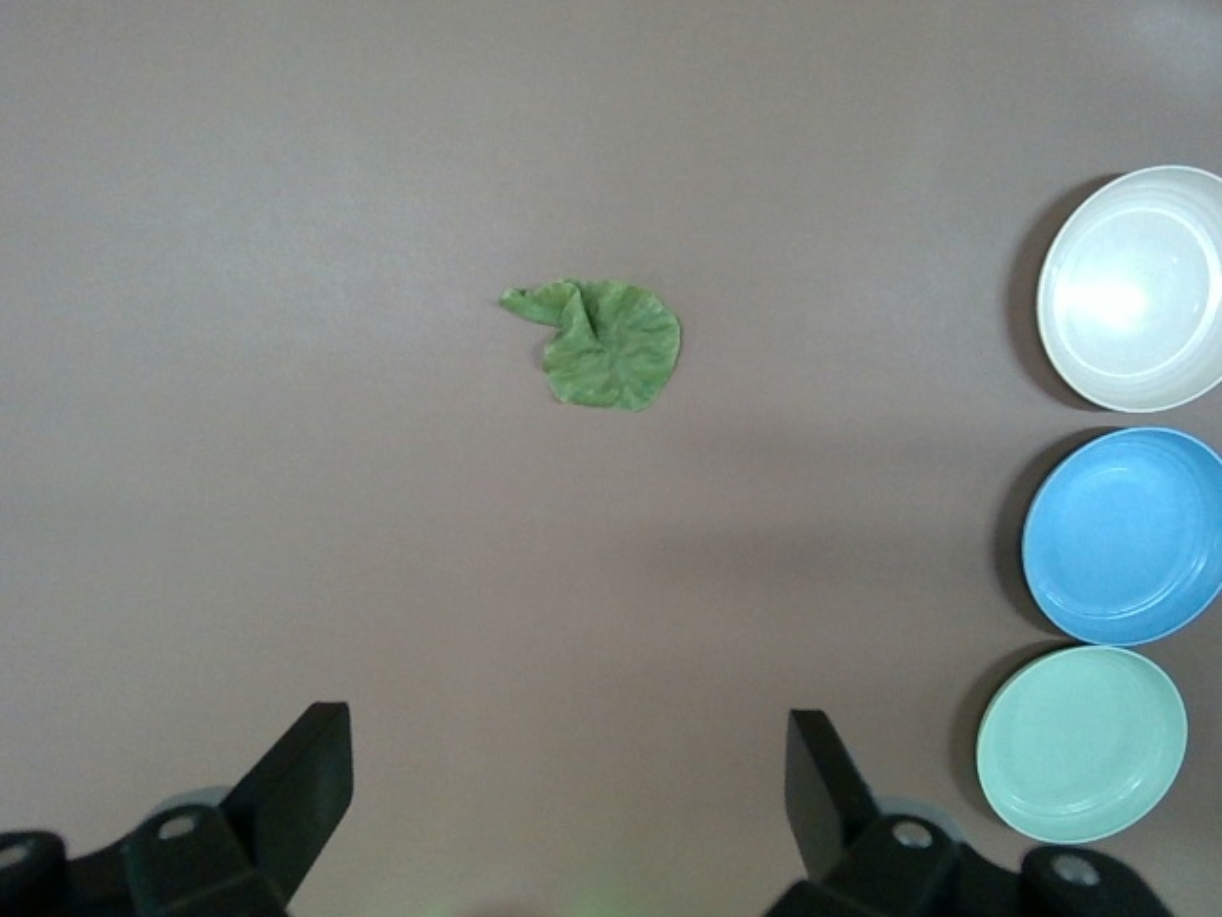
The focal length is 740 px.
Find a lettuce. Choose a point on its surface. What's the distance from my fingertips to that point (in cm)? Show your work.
Where the fingertips would meet: pixel (570, 746), depth: about 16.4 cm
Lettuce: pixel (602, 344), depth: about 60.8 cm
Forward = object depth - fingertip depth = 60.8 - 16.4 = 44.4 cm
Right of the fingertips: about -0.2 cm
Down from the fingertips: about -16.2 cm
Distance = sqrt(forward^2 + right^2 + down^2) = sqrt(44.4^2 + (-0.2)^2 + (-16.2)^2) = 47.3 cm
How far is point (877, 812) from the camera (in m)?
0.117
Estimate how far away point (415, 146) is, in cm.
57.7
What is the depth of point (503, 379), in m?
0.612
